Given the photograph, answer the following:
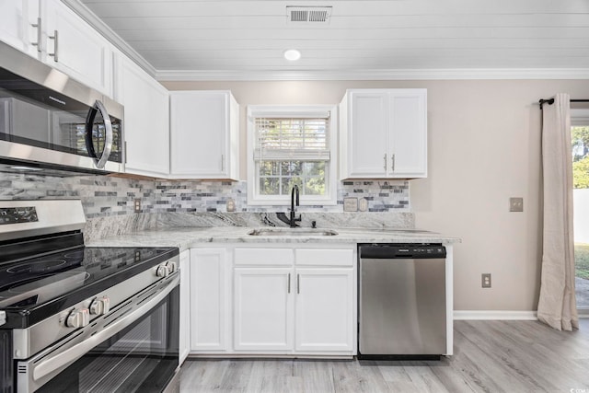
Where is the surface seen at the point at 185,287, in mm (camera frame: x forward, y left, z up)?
(2070, 740, -618)

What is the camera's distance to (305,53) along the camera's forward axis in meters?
2.57

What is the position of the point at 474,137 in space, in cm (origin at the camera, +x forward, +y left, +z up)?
(293, -173, 57)

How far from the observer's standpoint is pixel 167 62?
8.98 ft

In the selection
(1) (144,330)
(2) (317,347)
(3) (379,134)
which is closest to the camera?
(1) (144,330)

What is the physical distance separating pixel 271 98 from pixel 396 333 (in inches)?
89.7

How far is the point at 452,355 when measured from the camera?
225 cm

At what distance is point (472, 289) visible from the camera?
2.91m

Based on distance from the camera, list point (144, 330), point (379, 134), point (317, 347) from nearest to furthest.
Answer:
point (144, 330), point (317, 347), point (379, 134)

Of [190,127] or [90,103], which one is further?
[190,127]

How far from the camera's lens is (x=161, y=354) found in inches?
61.8

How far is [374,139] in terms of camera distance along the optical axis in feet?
8.38

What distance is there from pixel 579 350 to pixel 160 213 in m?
3.64

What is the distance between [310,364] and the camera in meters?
2.19

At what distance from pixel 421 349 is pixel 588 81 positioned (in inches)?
118

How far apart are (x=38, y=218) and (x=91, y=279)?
29.2 inches

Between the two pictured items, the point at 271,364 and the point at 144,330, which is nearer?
the point at 144,330

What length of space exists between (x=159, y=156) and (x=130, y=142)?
0.41m

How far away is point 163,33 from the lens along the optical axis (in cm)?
226

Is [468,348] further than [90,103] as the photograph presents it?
Yes

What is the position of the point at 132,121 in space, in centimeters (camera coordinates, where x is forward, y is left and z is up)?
(204, 108, 50)

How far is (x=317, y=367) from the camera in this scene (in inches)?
84.3

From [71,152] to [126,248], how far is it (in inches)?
23.1
